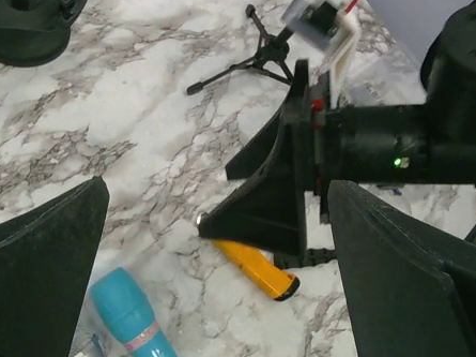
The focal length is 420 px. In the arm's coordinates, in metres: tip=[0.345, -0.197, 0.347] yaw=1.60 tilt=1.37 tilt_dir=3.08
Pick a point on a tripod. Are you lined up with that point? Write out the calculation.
Tripod: pixel (272, 47)
Going straight down, the gripper lands at: (98, 292)
Offset right in the picture ~ 0.171 m
Offset up in the picture ~ 0.308 m
Picture right, in the arm's axes = (cos(yaw), sin(yaw)) = (cos(1.60), sin(1.60)) = (-0.029, 1.000)
Picture up, in the arm's axes = (-sin(yaw), cos(yaw)) = (-1.000, -0.029)
Move = offset right * picture right + offset up * picture up = 0.171 * (-0.029, 1.000) + 0.308 * (-1.000, -0.029) = (-0.313, 0.162) m
Goal = tip + move = (0.345, -0.197) + (-0.313, 0.162) = (0.032, -0.035) m
Distance to move = sqrt((-0.313)**2 + 0.162**2) = 0.352 m
Lined up (within 0.02 m)? 0.352 >= 0.02, so no
